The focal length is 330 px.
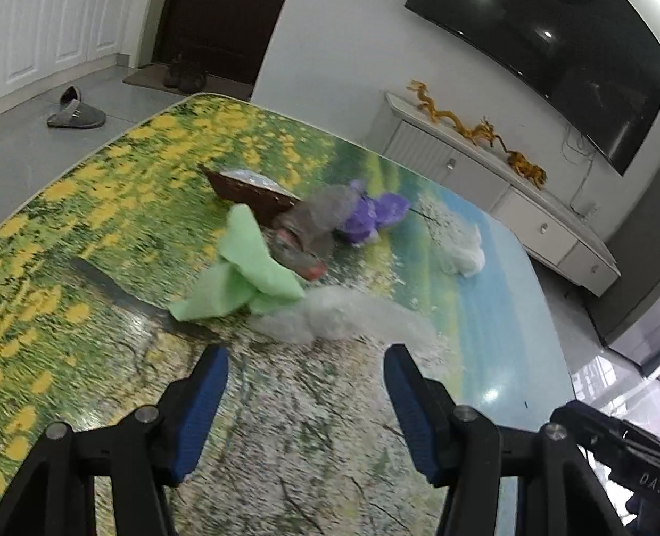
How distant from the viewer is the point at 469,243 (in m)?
0.354

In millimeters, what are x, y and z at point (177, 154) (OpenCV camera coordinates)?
(-156, -118, 297)

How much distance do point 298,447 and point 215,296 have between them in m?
0.094

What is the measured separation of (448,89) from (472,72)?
156mm

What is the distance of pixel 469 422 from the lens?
0.073 metres

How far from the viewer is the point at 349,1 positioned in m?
1.081

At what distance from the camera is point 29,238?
6.35 inches

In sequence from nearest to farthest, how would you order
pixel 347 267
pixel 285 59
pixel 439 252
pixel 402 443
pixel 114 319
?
pixel 114 319 < pixel 402 443 < pixel 347 267 < pixel 439 252 < pixel 285 59

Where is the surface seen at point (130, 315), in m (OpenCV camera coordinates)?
(-0.118, 0.029, 0.167)

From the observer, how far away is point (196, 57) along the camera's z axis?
5.839 feet

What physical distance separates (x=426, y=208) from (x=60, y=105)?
5.456 feet

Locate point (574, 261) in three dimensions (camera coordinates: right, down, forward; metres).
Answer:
(1.415, -0.035, 1.497)

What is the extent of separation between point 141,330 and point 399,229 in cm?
27.8

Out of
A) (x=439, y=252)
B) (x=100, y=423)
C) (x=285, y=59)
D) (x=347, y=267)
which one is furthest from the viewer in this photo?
(x=285, y=59)

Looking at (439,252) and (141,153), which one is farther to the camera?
(439,252)

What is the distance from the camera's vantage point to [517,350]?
0.967 feet

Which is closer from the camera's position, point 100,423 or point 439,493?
point 100,423

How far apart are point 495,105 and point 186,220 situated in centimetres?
160.4

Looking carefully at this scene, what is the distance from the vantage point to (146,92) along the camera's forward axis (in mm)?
1396

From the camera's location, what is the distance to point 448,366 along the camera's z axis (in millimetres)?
242

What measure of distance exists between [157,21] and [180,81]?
698 mm

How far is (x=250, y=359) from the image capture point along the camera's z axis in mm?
183
